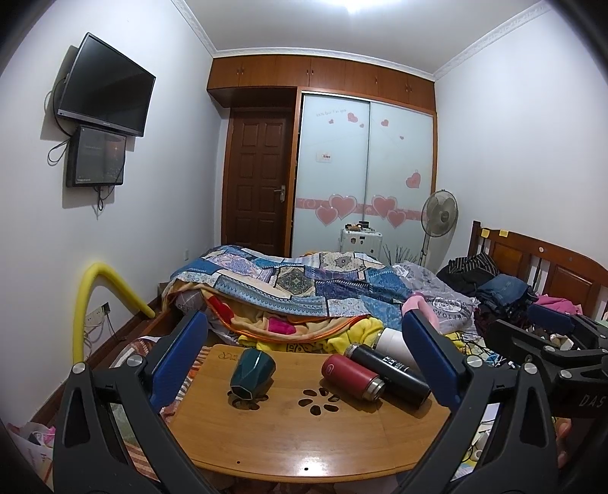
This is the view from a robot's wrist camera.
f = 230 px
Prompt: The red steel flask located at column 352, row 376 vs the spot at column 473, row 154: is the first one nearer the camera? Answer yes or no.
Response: Yes.

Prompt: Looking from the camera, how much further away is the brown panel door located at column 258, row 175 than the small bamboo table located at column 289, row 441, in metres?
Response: 2.55 meters.

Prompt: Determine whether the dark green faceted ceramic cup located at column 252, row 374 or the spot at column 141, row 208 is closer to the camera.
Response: The dark green faceted ceramic cup located at column 252, row 374.

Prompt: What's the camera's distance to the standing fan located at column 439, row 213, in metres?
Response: 1.77 meters.

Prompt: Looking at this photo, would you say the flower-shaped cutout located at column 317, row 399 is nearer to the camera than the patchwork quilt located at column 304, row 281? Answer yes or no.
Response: Yes.

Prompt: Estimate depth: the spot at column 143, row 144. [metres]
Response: 1.21 meters.

